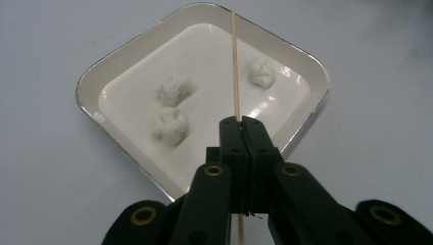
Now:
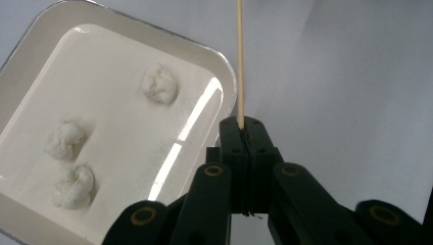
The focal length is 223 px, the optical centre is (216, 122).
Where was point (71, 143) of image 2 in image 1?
[181, 91]
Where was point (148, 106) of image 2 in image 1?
[246, 86]
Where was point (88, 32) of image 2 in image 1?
[209, 28]
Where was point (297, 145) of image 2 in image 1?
[371, 149]
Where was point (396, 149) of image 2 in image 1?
out of view
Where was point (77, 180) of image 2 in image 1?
[177, 118]
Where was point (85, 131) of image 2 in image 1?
[189, 89]
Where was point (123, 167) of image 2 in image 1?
[214, 124]
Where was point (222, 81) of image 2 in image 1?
[311, 84]
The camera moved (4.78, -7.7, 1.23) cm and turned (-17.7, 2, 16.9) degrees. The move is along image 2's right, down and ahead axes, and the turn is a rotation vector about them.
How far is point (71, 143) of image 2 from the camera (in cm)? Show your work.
Same point in image 1: (181, 91)
Lens distortion: small
Corrected for the turn = (181, 91) rotated by (17.7, -2, -16.9) degrees = (150, 30)
Parallax in y = 30 − 143 = -113 px
Pixels from centre = 30 − 122 = -92 px
Depth = (focal length × move down − pixels from centre × move ahead) ÷ parallax = (223 × (-7.7) − (-92) × 1.23) ÷ (-113) = (-1717.1 − (-113.16)) ÷ (-113) = -1603.94 ÷ (-113) = 14.2 cm
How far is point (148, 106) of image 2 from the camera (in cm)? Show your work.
Same point in image 1: (246, 86)
Lens distortion: small
Corrected for the turn = (246, 86) rotated by (17.7, -2, -16.9) degrees = (217, 3)
Parallax in y = 3 − 106 = -103 px
Pixels from centre = 3 − 122 = -119 px
Depth = (focal length × move down − pixels from centre × move ahead) ÷ parallax = (223 × (-7.7) − (-119) × 1.23) ÷ (-103) = (-1717.1 − (-146.37)) ÷ (-103) = -1570.73 ÷ (-103) = 15.2 cm
